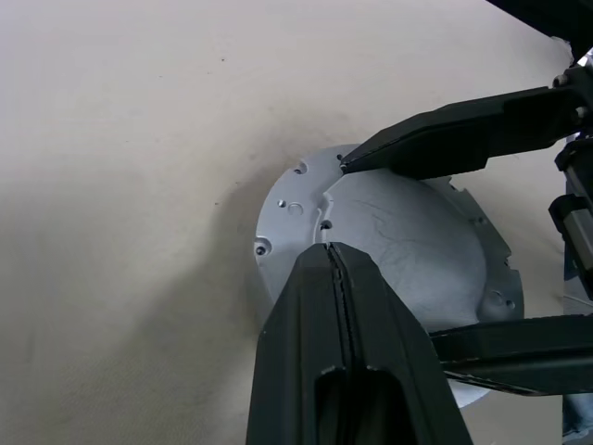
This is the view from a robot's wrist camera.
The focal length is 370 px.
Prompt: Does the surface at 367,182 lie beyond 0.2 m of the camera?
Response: No.

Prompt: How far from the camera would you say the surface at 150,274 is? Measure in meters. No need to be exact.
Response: 0.13 m.

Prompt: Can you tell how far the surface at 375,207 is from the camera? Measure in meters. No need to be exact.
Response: 0.13 m.

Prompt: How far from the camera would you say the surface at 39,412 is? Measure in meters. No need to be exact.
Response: 0.10 m.

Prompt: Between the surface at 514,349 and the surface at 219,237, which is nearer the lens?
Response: The surface at 514,349.

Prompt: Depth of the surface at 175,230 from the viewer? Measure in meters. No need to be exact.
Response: 0.14 m.

